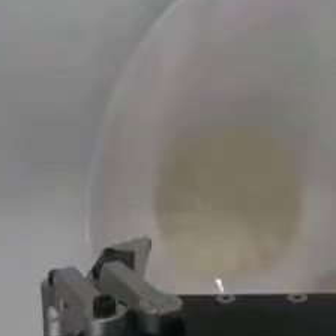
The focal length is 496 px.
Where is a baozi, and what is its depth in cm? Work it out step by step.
Position in the image: (227, 203)
Endpoints: (199, 136), (260, 271)
Size in the image = sqrt((260 - 199)**2 + (271 - 136)**2) = 148 px
True size ~ 8.4 cm
Distance from the camera = focal length * true size / size in the image = 496 * 8.4 / 148 = 28.2 cm
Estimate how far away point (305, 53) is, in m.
0.274
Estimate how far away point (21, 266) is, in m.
0.267
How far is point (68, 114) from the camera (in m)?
0.267
